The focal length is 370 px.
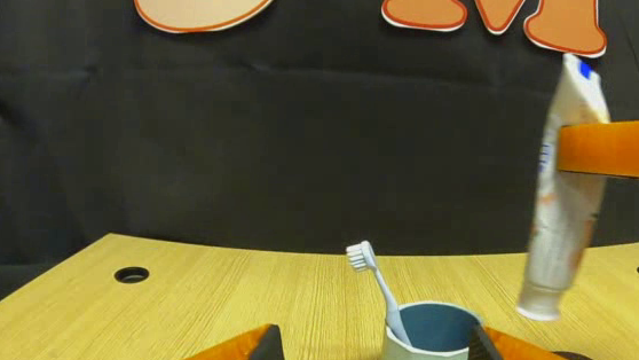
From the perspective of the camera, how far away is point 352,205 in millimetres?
592

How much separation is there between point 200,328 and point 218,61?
42.9 cm

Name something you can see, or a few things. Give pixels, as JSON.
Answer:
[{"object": "tube", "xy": [562, 198]}]

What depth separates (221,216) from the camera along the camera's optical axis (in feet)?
2.031

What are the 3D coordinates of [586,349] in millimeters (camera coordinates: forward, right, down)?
(314, 315, 242)

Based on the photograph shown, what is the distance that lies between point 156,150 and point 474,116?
0.529m

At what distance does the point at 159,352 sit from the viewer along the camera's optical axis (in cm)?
34.6

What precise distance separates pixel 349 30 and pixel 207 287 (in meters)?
0.475

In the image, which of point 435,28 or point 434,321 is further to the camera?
point 435,28

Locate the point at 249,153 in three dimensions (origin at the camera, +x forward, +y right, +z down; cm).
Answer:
(57.5, -11.3, -4.8)

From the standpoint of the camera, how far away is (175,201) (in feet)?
2.026

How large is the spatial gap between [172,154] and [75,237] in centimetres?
32.6

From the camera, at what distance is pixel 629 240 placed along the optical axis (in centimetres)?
56.8

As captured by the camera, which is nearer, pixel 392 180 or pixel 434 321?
pixel 434 321

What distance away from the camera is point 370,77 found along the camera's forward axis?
1.701 feet

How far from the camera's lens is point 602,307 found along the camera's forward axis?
0.391 metres

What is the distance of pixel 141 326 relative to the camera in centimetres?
39.3
